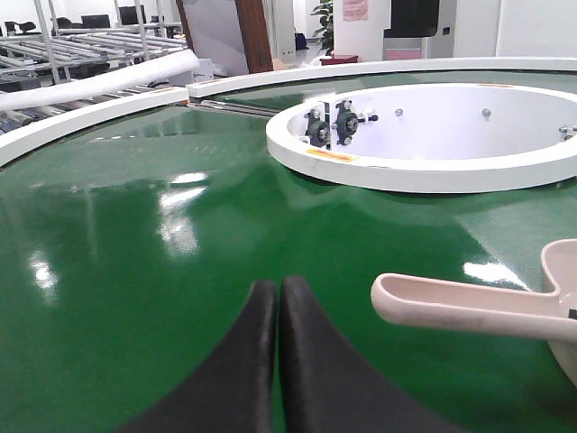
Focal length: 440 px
Is the spot at pixel column 198, row 410 farther from the camera than the spot at pixel column 325, row 317, or is it the other way around?
the spot at pixel column 325, row 317
From where the camera sits, does the spot at pixel column 35, row 397 lie nearer than the spot at pixel column 115, row 307? Yes or no?
yes
Farther one, the spot at pixel column 351, row 123 or the spot at pixel column 424, row 236?
the spot at pixel column 351, row 123
Please report the distance between the lens and the spot at pixel column 518, row 152.
97.7 cm
If you measured straight from the spot at pixel column 424, row 236 to the spot at pixel column 518, row 152 with a ruler, what would you get?
63.3 cm
